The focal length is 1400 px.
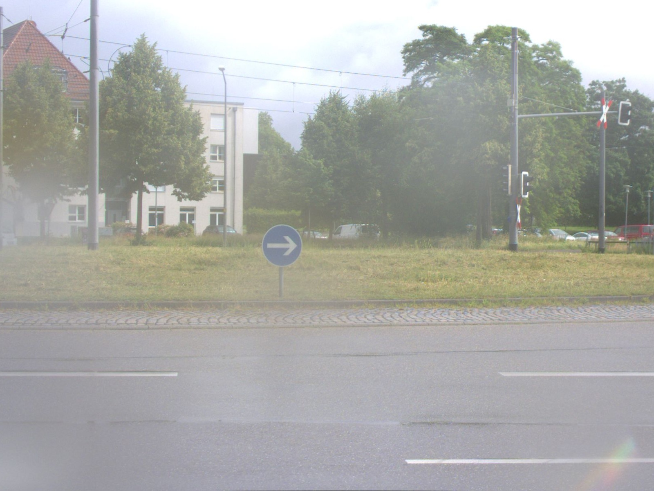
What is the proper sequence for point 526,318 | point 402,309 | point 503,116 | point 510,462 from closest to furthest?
point 510,462 < point 526,318 < point 402,309 < point 503,116

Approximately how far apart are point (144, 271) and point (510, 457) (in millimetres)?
16676

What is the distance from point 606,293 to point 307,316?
5.67 metres

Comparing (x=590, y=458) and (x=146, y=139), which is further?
(x=146, y=139)

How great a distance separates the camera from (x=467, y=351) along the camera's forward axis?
48.6 ft

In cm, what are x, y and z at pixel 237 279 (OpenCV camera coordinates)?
(-145, 54, 2257)

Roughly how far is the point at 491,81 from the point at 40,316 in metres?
62.6

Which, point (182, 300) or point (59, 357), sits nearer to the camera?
point (59, 357)

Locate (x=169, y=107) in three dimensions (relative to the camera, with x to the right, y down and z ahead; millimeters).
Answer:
(-8956, -7726, 79326)

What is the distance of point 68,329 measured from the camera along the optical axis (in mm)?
16594

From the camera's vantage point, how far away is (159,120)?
7825 centimetres

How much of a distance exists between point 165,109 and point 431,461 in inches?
2834

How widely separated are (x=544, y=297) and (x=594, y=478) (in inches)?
494

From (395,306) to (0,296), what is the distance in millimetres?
5374

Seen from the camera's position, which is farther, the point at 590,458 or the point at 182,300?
the point at 182,300

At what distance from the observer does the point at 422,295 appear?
66.0ft

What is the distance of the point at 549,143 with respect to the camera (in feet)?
249

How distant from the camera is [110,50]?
4298 cm

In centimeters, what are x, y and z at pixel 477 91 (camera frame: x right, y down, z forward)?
(835, -851, 7765)

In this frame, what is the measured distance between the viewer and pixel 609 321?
18.6m

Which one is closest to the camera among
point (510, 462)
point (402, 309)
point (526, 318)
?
point (510, 462)

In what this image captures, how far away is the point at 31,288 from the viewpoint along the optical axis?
2014 cm

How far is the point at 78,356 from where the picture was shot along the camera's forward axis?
13.8 metres
